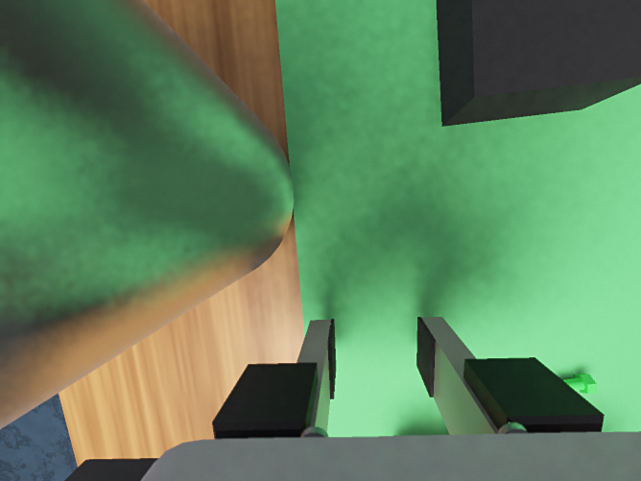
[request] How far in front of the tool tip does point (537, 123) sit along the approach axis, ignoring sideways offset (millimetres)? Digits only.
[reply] 14
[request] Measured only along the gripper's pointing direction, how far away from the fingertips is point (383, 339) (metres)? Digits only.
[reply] 0.011
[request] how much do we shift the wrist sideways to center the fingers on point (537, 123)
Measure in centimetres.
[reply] 6.5 right
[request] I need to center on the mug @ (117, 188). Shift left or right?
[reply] left
